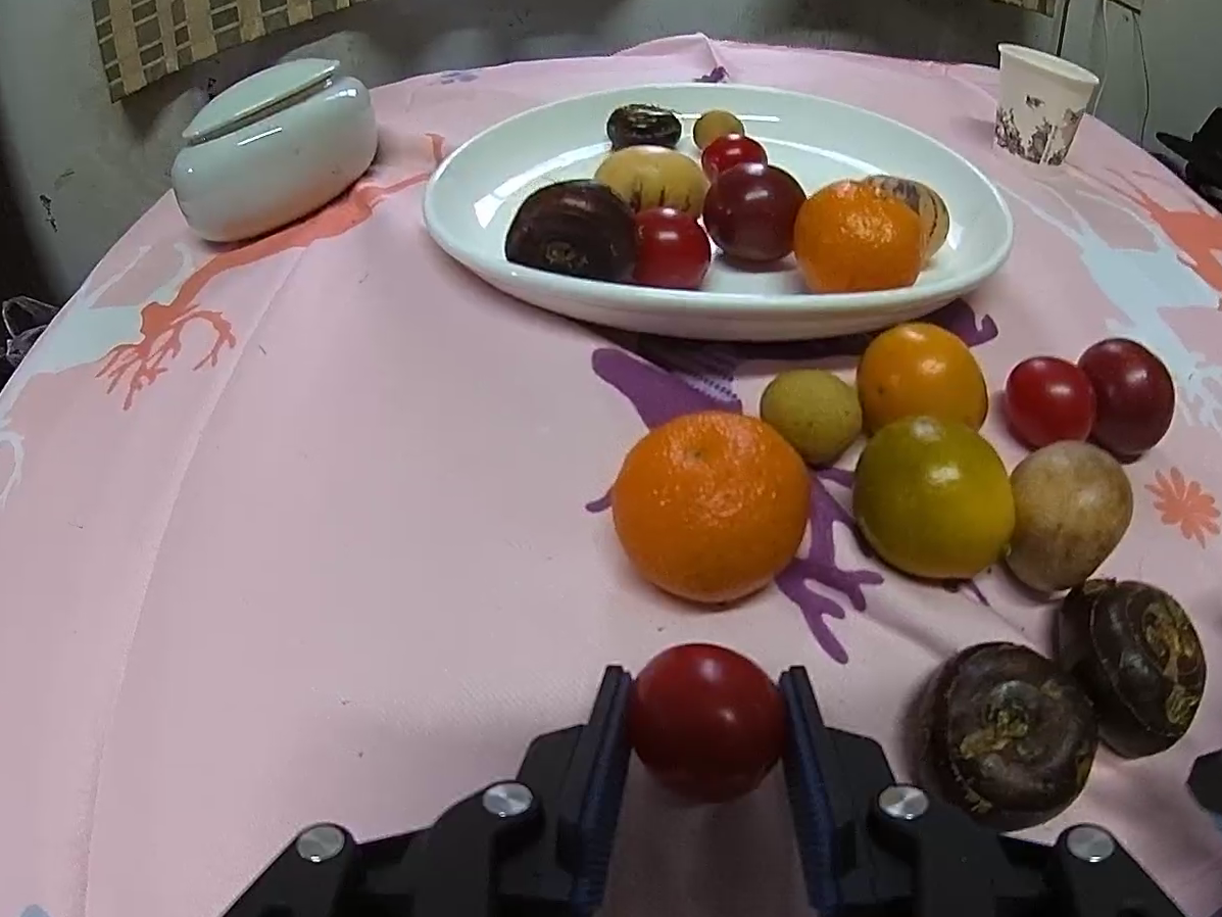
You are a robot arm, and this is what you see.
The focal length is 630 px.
<question>What distance separates the red tomato at 704,715 from the white oval plate at 818,139? Reply in plain English.</question>
<answer>About 32.8 cm.</answer>
<question>Tell me the width of the red tomato at 704,715 in the real world. Reply in plain English.</question>
<answer>About 2.9 cm.</answer>
<question>Pick the nearer of the red tomato at 704,715 and the white oval plate at 818,139. Reply in plain English.</question>
<answer>The red tomato is nearer the lens.</answer>
